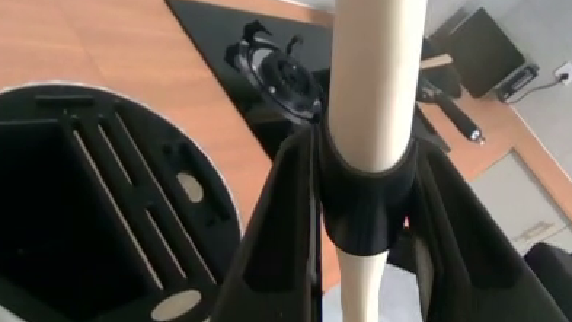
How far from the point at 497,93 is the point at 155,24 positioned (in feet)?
4.981

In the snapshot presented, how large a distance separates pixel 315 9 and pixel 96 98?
1.022m

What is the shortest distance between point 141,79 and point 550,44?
1.901 meters

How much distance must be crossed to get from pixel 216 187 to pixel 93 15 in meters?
0.446

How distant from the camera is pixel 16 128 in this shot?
0.206 metres

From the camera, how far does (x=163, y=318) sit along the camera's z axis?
0.192 metres

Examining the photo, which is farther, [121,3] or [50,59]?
[121,3]

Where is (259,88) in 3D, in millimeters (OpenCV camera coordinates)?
(-41, -119, 781)

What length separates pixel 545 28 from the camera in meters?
1.924

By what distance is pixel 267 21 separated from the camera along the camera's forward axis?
971mm

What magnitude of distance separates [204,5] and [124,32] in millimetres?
228

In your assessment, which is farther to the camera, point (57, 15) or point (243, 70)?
point (243, 70)

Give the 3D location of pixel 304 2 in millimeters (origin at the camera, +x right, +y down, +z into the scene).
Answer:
(48, -385, 1148)

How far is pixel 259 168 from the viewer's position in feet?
2.134

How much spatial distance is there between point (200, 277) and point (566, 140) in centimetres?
211.9

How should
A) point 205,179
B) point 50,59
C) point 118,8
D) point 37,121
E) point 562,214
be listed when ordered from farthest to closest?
point 562,214 → point 118,8 → point 50,59 → point 205,179 → point 37,121

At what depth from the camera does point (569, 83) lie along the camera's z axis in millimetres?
1894

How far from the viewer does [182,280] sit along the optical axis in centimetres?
21.2

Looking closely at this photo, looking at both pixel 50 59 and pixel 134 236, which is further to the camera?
pixel 50 59

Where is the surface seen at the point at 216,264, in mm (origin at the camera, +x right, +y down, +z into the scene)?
(-33, 50, 230)

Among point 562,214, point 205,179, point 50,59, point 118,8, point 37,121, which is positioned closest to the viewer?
point 37,121

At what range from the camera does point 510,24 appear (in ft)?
6.550

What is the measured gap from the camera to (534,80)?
1.968m
